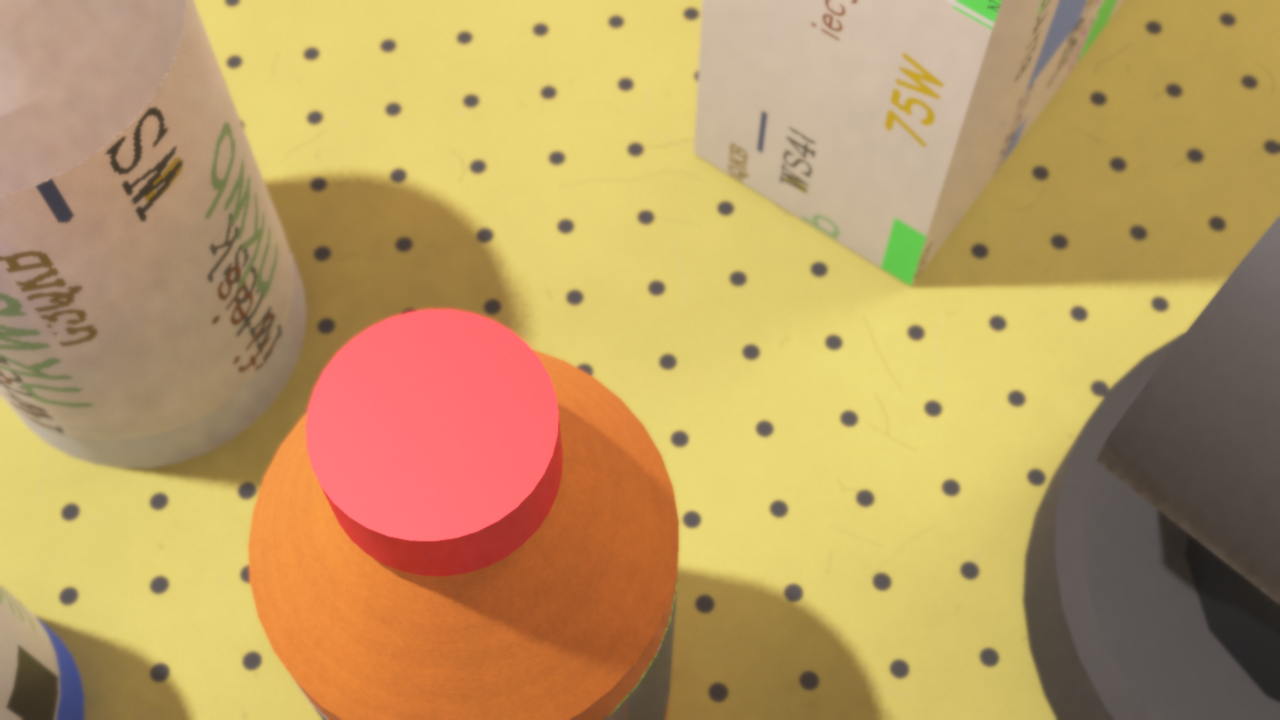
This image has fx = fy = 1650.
Q: Let me know the depth of the bottle at (467, 535).
A: about 19.0 cm
Q: How far back from the lens is the point at (944, 95)?
A: about 29.3 cm
Q: What's the z-distance of the point at (222, 199) from the camera?
A: about 28.4 cm
Q: Estimate the distance from the camera to the point at (243, 312).
A: about 30.9 cm
Q: Is the point at (666, 479) more remote from the camera than the point at (141, 317)? Yes or no?
A: no
